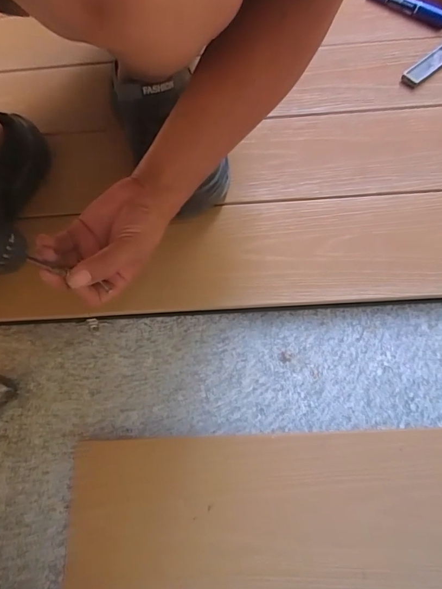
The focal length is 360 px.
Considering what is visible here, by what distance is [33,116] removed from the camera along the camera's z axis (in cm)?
58.7

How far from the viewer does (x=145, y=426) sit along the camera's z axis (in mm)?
395

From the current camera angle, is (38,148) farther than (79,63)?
No

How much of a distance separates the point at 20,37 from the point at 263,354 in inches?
23.57

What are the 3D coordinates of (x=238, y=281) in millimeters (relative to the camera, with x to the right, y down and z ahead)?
(21, -15, 454)

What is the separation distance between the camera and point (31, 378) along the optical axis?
41.6 cm

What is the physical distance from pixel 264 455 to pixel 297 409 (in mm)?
68

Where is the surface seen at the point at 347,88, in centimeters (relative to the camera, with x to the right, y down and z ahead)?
(19.2, -31.2, 56.7)

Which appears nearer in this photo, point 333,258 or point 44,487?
point 44,487

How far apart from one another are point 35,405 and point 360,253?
0.434 m

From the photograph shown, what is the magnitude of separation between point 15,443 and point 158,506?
17.9 centimetres

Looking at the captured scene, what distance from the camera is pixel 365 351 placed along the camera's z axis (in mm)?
431

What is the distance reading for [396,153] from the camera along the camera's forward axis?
52.5cm

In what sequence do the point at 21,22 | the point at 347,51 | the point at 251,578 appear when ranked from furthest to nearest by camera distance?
the point at 347,51 → the point at 21,22 → the point at 251,578

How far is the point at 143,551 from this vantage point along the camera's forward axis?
326 mm

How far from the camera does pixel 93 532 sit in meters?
0.333

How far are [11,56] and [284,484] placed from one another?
2.312 feet

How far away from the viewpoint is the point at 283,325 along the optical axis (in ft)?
1.459

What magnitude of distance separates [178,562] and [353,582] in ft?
0.525

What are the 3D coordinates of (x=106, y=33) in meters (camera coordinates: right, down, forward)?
(-0.054, -0.121, 0.168)

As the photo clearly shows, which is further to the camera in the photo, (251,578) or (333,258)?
(333,258)

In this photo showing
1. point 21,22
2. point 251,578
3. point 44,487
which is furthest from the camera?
point 21,22

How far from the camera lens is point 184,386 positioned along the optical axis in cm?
41.3
